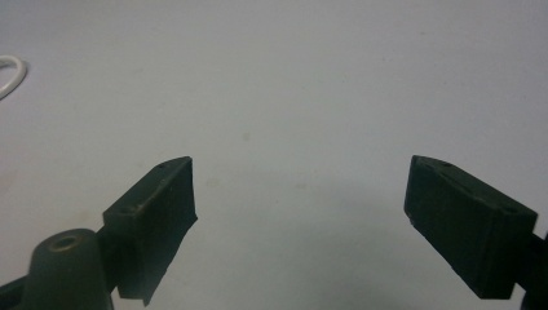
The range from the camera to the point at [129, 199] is 2.7in.
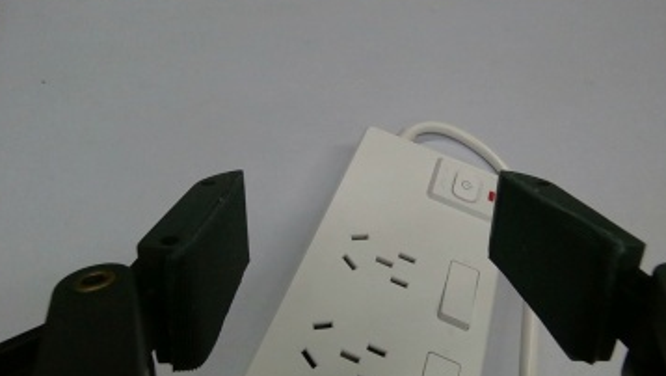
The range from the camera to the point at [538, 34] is 13.4in.
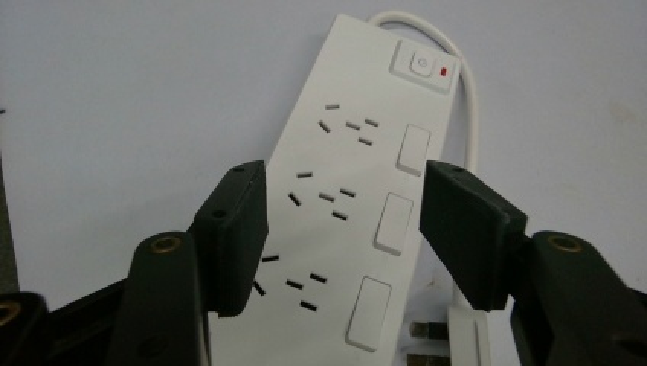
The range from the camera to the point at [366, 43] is 8.0in.
